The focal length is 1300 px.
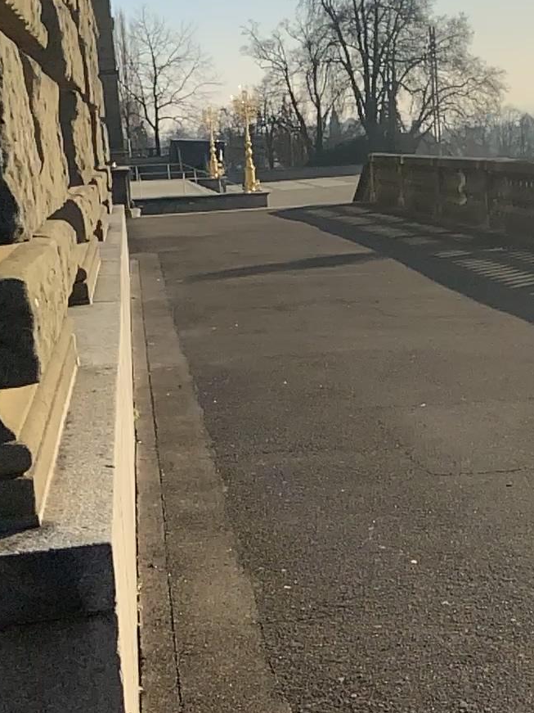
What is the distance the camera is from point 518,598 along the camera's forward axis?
3997 mm

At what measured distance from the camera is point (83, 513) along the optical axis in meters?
2.73

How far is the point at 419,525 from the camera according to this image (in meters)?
4.64

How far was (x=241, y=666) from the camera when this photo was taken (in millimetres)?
3734

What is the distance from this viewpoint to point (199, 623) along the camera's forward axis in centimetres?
406

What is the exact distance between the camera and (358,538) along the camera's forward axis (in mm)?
4557
